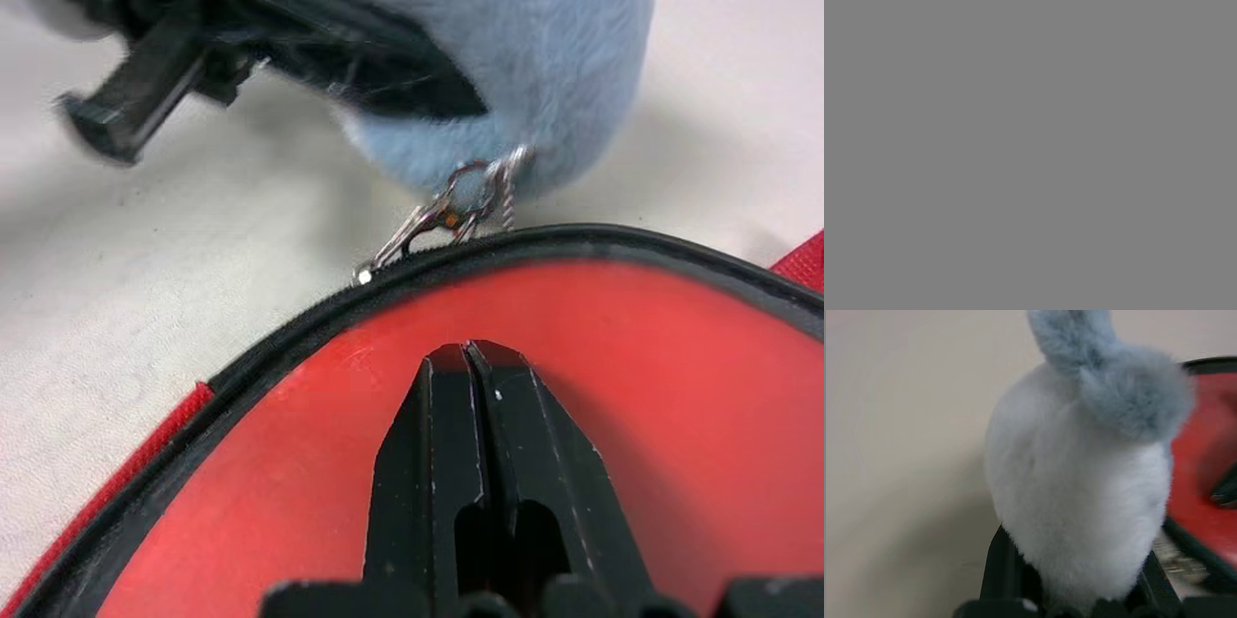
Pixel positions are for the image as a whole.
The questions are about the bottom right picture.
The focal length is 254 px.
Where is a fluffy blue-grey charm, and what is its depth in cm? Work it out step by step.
Location: (1083, 477)
Endpoints: (1042, 578), (1118, 339)
Size in pixels = sqrt((1118 - 1042)^2 + (578 - 339)^2) = 251 px
Real size ≈ 5.9 cm
Distance = focal length * real size / size in pixels = 254 * 5.9 / 251 = 6.0 cm
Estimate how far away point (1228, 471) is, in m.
0.126
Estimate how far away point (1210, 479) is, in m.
0.131
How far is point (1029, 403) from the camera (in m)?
0.068
